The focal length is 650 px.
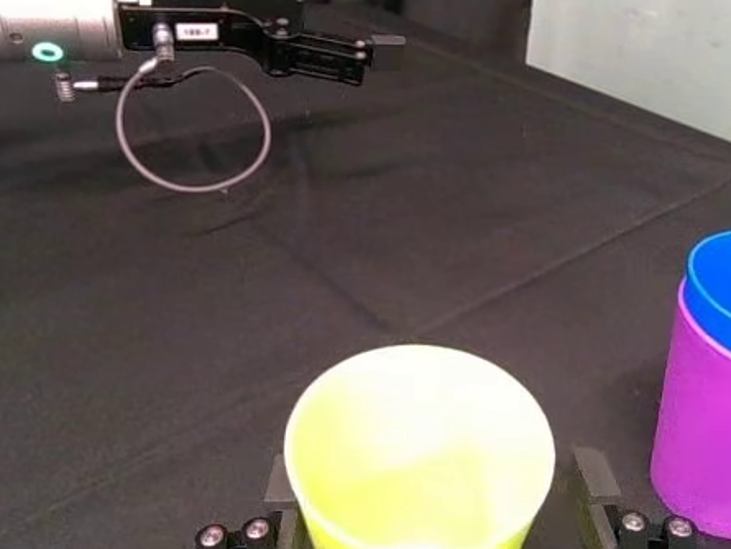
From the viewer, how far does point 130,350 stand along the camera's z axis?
0.303m

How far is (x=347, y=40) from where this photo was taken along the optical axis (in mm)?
346

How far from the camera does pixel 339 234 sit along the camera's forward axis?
384 millimetres

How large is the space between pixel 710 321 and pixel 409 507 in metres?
0.104

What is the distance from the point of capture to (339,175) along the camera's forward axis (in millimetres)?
444

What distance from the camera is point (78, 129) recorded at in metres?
0.513

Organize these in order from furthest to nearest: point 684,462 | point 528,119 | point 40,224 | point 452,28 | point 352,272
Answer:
point 452,28 → point 528,119 → point 40,224 → point 352,272 → point 684,462

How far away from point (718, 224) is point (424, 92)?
0.281m

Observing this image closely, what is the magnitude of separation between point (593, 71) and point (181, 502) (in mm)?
847

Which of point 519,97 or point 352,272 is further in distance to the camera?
point 519,97

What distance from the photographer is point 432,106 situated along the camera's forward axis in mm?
546

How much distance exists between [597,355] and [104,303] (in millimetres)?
243

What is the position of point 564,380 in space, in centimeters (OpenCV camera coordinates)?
(8.8, 4.7, 28.2)

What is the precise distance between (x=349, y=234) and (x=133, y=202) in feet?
0.468

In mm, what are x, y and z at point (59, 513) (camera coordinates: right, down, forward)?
(-108, 85, 234)

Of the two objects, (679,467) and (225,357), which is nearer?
(679,467)

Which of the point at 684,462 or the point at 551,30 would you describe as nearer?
the point at 684,462

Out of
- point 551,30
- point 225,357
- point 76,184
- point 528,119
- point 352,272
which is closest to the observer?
point 225,357

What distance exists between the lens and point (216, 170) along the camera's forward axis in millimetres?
451

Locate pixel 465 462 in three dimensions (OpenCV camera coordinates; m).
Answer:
(0.029, 0.054, 0.185)

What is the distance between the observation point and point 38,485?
24.4 centimetres

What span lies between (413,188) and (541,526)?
25.2cm

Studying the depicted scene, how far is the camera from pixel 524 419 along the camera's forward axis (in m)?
0.169
